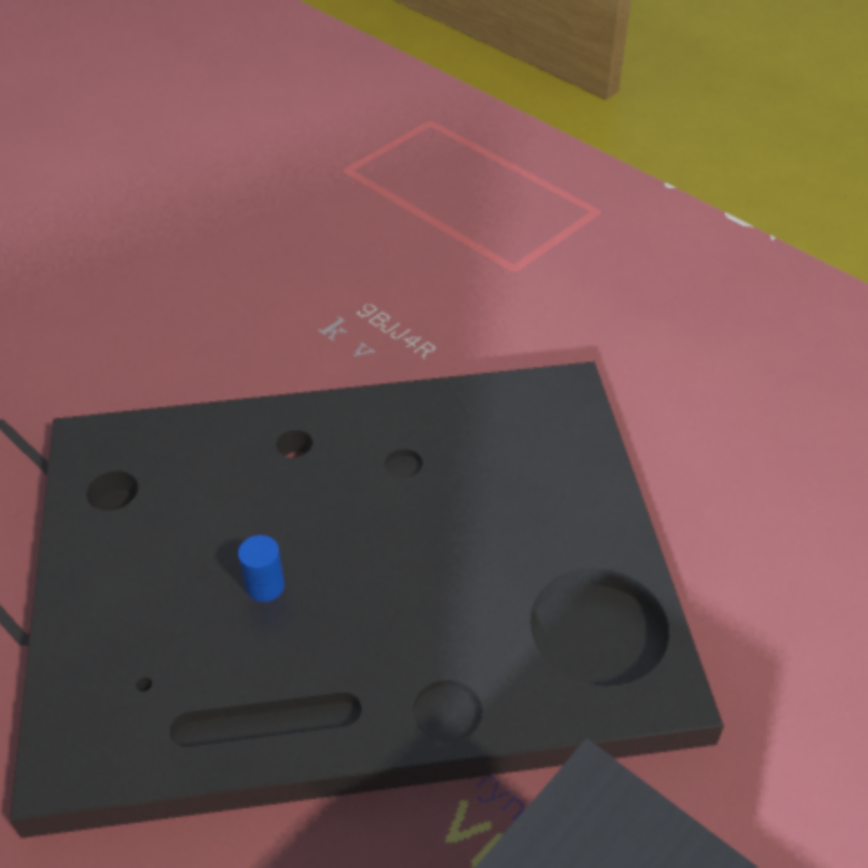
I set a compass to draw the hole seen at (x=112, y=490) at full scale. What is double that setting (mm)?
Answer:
17
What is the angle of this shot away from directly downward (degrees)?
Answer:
42
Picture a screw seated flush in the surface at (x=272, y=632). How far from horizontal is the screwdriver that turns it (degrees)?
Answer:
90
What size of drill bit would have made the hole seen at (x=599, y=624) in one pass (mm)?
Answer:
40
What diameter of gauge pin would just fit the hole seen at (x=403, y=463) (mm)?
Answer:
13
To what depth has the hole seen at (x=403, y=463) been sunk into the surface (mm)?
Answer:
3
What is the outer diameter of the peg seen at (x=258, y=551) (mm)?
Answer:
11
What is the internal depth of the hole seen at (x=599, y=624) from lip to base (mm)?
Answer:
9
